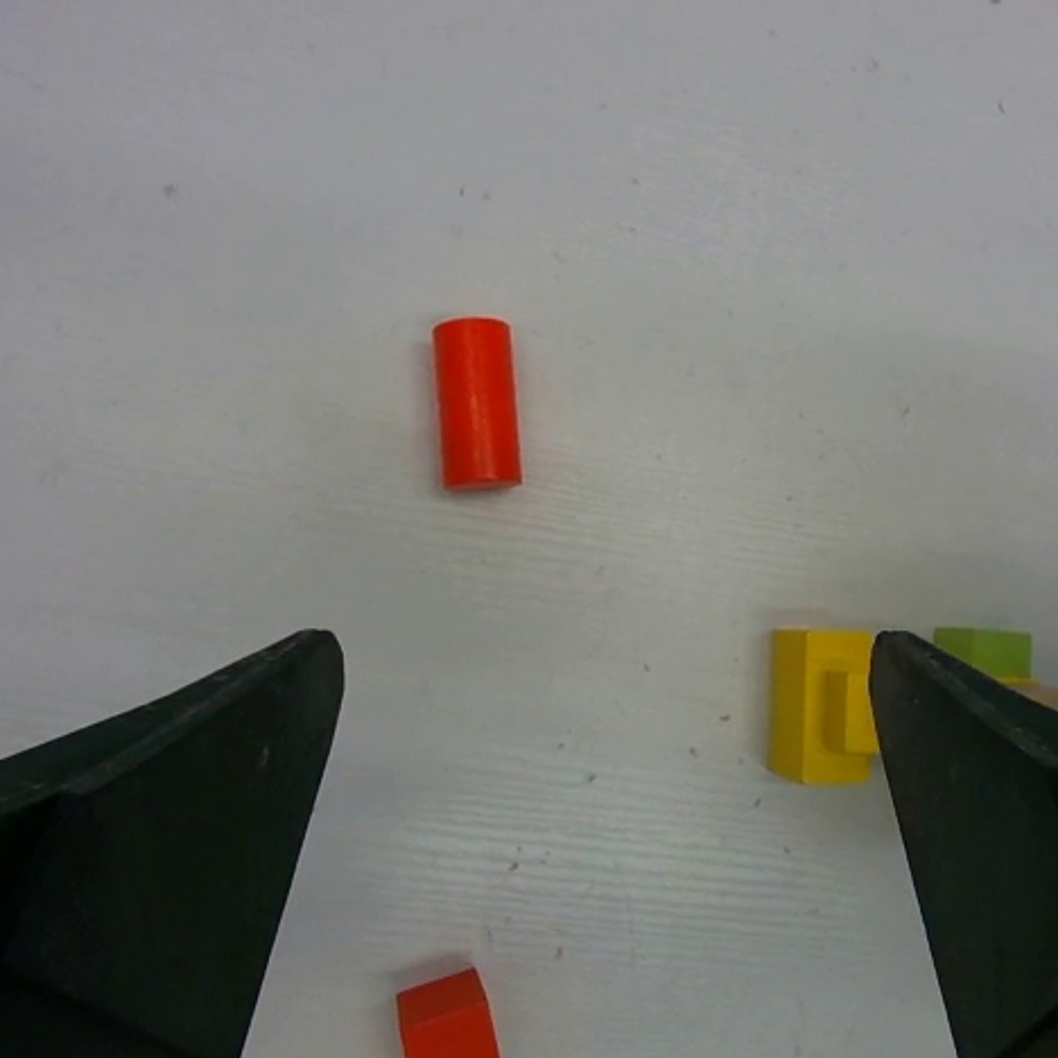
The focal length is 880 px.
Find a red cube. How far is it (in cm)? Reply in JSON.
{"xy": [453, 1029], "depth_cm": 24.8}
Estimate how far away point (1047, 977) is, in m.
0.087
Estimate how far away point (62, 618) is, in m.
0.244
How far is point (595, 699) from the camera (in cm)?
28.9
